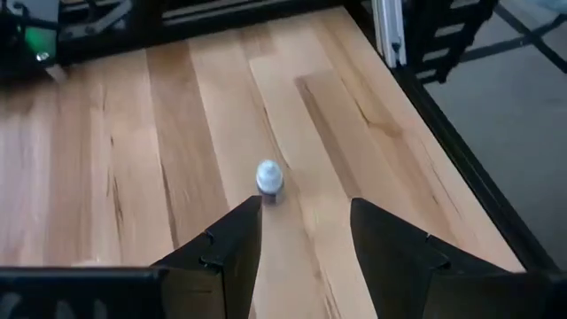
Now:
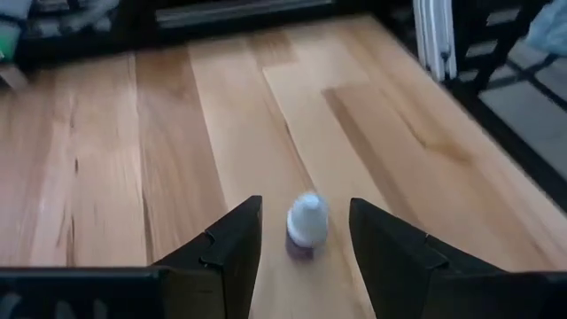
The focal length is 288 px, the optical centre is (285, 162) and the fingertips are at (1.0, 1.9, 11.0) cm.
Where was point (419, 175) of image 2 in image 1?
[361, 148]
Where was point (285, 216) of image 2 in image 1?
[255, 175]
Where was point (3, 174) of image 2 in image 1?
[62, 148]
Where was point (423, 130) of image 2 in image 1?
[370, 111]
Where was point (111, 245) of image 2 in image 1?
[143, 198]
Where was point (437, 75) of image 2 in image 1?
[389, 63]
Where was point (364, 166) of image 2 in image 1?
[322, 142]
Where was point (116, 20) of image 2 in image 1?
[129, 22]
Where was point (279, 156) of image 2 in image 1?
[258, 134]
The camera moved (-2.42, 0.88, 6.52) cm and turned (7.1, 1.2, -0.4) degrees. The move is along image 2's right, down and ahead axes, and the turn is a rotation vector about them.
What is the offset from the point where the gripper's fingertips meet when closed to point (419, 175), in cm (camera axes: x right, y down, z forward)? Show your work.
Match in image 1: (361, 148)
Lens distortion: small
With the camera's turn undone = (361, 148) rotated by (-7.1, -1.2, 0.4) degrees = (355, 184)
Parallax in x = 355 - 419 = -64 px
Pixels from centre = 355 - 285 = 70 px
Depth = (focal length * move right - pixels from centre * move ahead) / parallax = (288 * (-2.42) - 70 * 6.52) / (-64) = (-696.96 - 456.4) / (-64) = -1153.36 / (-64) = 18.0 cm
Right of the camera = (x - centre x) * depth / focal length = (419 - 285) * 18.0 / 288 = 8.4 cm
Down from the camera = (y - centre y) * depth / focal length = (175 - 162) * 18.0 / 288 = 0.8 cm
Offset = (right, down, depth) - fingertips = (8.4, 0.8, 18.0) - (1.0, 1.9, 11.0) = (7.4, -1.1, 7.0) cm
Between the fingers? no
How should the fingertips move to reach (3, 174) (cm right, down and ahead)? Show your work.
Match in image 1: (62, 148)
Lens distortion: small
With the camera's turn undone = (62, 148) rotated by (-7.1, -1.2, 0.4) degrees = (52, 182)
Parallax in x = 52 - 3 = 49 px
Pixels from centre = 52 - 285 = -233 px
Depth = (focal length * move right - pixels from centre * move ahead) / parallax = (288 * (-2.42) - (-233) * 6.52) / 49 = (-696.96 - (-1519.16)) / 49 = 822.2 / 49 = 16.8 cm
Right of the camera ~ -16.7 cm
Down from the camera ~ 0.7 cm
Offset = (right, down, depth) - fingertips = (-16.7, 0.7, 16.8) - (1.0, 1.9, 11.0) = (-17.7, -1.2, 5.8) cm
Between the fingers? no
